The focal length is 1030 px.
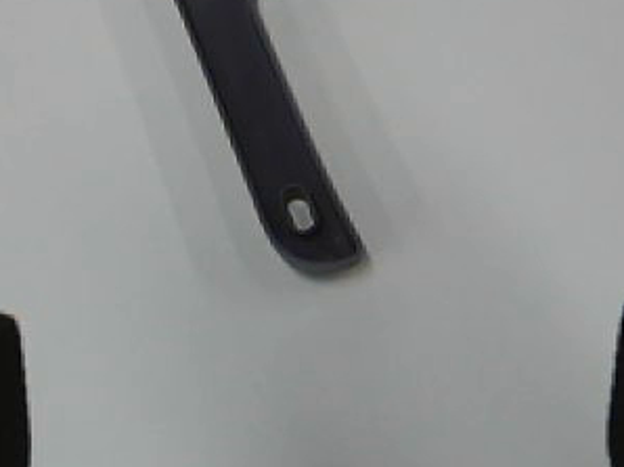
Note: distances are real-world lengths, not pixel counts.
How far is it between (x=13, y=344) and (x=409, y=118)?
294 millimetres

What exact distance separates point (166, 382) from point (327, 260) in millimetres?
70

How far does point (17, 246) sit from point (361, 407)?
14.4 centimetres

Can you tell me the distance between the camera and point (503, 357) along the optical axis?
35.5 centimetres

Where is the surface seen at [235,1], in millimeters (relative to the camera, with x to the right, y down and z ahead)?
(-32, -97, 423)

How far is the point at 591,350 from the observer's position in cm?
35.2

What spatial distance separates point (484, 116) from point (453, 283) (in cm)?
6.8

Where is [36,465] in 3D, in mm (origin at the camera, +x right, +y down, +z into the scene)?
(-93, 77, 363)

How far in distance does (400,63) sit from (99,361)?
6.26 inches

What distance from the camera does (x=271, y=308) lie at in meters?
0.37

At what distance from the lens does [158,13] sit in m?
0.43

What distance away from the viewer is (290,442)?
354 mm

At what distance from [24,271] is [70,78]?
0.273 feet

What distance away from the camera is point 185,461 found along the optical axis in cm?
35.7

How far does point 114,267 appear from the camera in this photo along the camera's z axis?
38.6 cm

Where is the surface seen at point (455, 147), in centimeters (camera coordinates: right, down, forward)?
(5.4, -3.2, 38.6)

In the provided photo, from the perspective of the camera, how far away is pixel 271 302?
1.223 ft

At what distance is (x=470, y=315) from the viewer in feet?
1.19
